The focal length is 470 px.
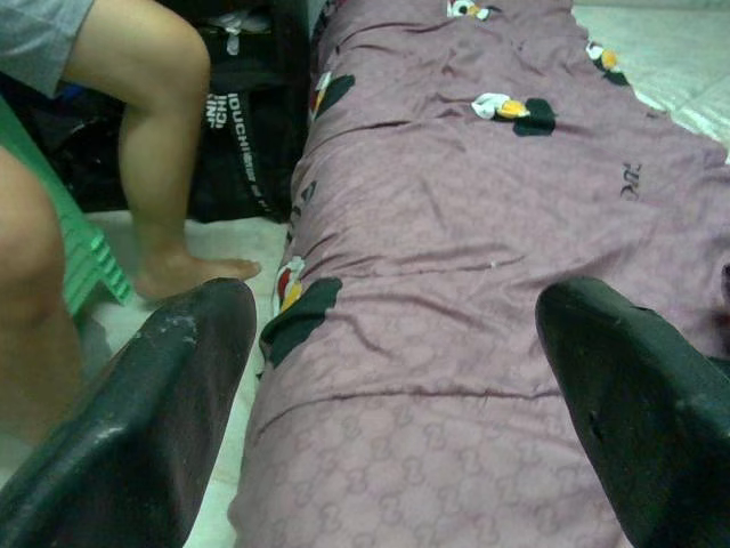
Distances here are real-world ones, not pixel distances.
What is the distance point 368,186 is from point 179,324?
46.5 cm

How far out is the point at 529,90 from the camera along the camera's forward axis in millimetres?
724

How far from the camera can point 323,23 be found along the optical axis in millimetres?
1165

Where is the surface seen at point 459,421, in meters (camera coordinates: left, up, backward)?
(-0.060, -0.094, -0.294)

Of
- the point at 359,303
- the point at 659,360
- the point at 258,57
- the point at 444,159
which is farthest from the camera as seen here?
the point at 258,57

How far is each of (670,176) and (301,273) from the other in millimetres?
439

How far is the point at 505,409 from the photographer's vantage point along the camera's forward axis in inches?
12.00

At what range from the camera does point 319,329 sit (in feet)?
1.241

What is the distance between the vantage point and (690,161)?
0.562 meters

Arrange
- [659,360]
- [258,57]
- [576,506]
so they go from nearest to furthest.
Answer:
[659,360], [576,506], [258,57]

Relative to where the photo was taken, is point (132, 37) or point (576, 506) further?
point (132, 37)

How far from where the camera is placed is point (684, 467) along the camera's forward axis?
0.188 ft

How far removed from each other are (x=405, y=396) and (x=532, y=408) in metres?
0.084

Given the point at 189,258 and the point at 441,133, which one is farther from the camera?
the point at 189,258

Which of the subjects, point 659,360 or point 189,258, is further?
point 189,258

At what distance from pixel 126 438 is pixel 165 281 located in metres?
0.856

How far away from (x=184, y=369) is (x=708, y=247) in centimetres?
51.1

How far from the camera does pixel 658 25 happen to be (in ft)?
3.681

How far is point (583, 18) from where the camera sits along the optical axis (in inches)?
44.82

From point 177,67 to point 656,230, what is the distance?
0.628 m

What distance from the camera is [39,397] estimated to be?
0.535m

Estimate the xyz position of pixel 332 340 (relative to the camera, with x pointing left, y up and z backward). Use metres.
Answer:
(0.025, -0.053, -0.365)

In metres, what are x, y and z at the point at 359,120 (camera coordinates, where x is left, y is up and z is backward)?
(0.006, 0.214, -0.653)
